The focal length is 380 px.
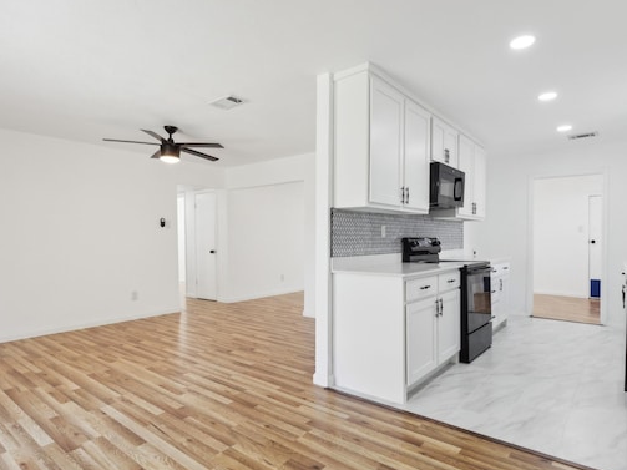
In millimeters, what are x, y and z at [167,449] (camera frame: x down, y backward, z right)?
(1171, -2155, -791)

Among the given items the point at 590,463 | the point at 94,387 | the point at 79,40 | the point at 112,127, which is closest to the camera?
the point at 590,463

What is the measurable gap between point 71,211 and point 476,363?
5.14 meters

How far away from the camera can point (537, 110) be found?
3.68 m

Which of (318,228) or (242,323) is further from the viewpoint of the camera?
(242,323)

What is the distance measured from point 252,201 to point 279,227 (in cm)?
88

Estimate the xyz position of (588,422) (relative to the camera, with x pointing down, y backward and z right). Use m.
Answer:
(1.15, -2.28, 1.70)

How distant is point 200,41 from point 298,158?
3594 millimetres

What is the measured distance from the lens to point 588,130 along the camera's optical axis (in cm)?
431

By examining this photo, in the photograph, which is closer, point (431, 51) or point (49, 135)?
point (431, 51)

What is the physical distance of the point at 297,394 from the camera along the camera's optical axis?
9.25 ft

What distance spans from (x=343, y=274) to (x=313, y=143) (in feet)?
9.29

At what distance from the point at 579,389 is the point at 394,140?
2359 mm

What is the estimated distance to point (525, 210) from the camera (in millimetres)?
5559

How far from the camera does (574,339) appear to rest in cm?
413

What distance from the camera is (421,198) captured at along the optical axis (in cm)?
357

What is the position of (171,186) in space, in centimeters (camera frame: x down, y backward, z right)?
(-77, -621, -224)

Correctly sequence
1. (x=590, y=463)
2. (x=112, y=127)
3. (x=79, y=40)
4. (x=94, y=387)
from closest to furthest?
(x=590, y=463)
(x=79, y=40)
(x=94, y=387)
(x=112, y=127)

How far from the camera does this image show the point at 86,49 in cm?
265

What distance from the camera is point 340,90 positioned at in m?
2.94

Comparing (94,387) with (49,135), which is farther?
(49,135)

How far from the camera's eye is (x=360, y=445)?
6.95 ft

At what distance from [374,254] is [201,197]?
15.6 ft
